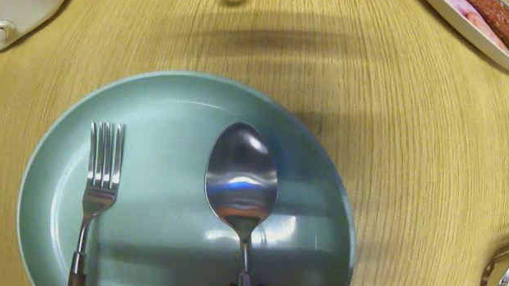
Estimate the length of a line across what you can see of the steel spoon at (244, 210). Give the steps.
True span ≈ 3.1 cm
Opposite edges: (213, 210), (271, 210)
Span in the image = 271 − 213 = 58 px
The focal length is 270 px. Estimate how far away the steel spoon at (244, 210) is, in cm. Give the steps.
Depth = focal length × true span ÷ span in the image = 270 × 3.1 ÷ 58 = 14.4 cm
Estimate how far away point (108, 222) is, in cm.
15.7
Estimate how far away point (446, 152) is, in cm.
15.6
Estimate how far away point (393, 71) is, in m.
0.165
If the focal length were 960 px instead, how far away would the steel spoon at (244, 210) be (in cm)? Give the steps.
Depth = focal length × true span ÷ span in the image = 960 × 3.1 ÷ 58 = 51.3 cm
